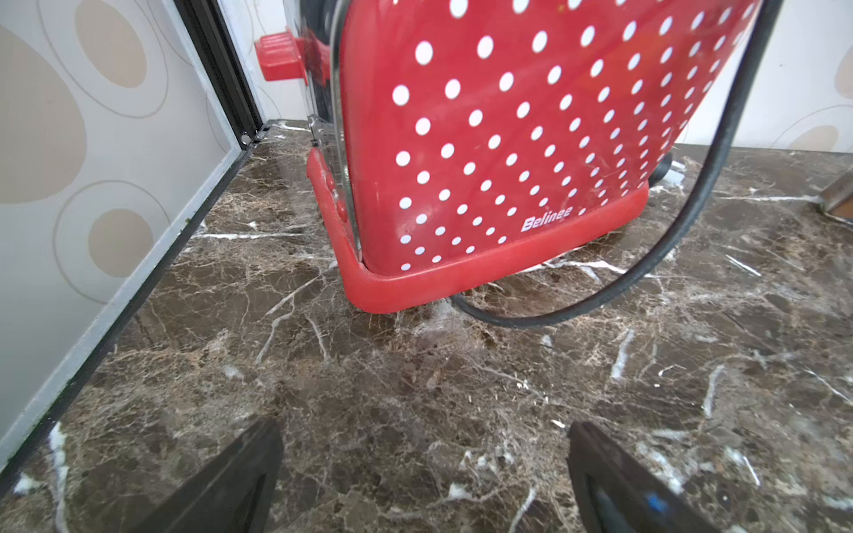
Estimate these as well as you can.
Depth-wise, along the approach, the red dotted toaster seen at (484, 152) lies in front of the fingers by 87 mm.
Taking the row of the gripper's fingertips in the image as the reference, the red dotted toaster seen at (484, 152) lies above it.
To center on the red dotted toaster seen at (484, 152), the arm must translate right.
